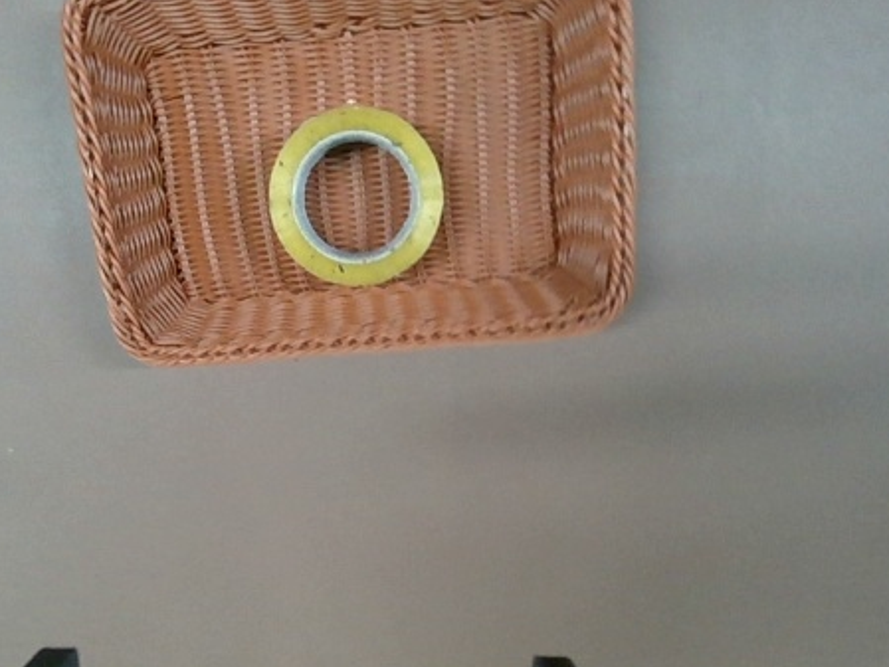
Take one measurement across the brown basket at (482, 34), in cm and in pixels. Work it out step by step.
Actual span ≈ 34.3 cm
Opposite edges: (83, 166), (632, 124)
Apparent span = √((632 − 83)² + (166 − 124)²) = 551 px
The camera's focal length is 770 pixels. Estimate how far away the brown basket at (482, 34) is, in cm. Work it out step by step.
Distance from the camera = focal length × actual span ÷ apparent span = 770 × 34.3 ÷ 551 = 47.9 cm
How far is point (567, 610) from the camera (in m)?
0.618
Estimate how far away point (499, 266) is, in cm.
54.9
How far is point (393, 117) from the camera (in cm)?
48.4
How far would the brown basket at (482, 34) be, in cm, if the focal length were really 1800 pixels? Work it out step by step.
Distance from the camera = focal length × actual span ÷ apparent span = 1800 × 34.3 ÷ 551 = 112.1 cm
